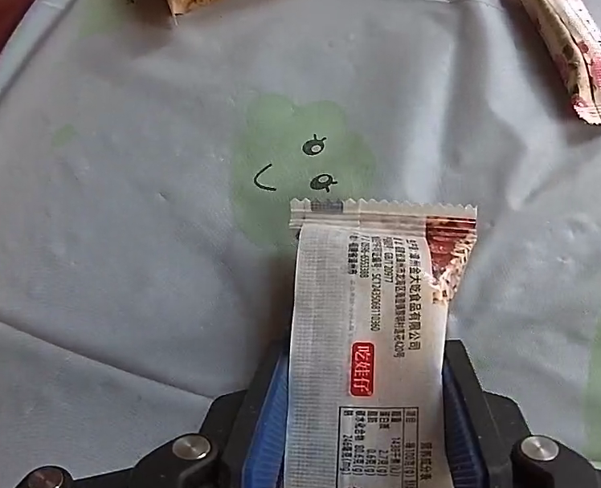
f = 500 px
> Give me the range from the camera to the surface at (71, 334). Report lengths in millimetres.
It's about 139 millimetres away.
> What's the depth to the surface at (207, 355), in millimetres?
Close to 131 millimetres.
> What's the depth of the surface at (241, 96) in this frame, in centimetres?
It's 17.1 centimetres away.
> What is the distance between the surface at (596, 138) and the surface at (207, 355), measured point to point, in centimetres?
Around 14.4 centimetres, point to point.
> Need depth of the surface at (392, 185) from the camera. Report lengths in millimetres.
148 millimetres or so.
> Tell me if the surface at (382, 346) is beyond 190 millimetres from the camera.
no
